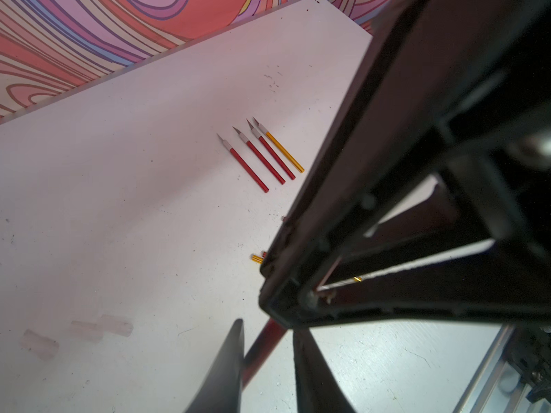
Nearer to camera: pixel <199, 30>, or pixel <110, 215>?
pixel <110, 215>
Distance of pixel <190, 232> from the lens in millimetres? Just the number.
331
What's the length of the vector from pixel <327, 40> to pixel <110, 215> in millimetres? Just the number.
560
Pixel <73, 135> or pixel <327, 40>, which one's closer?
pixel <73, 135>
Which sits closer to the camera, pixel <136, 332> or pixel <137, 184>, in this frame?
pixel <136, 332>
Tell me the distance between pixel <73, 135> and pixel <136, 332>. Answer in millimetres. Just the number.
313
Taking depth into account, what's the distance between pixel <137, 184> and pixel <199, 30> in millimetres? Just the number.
375
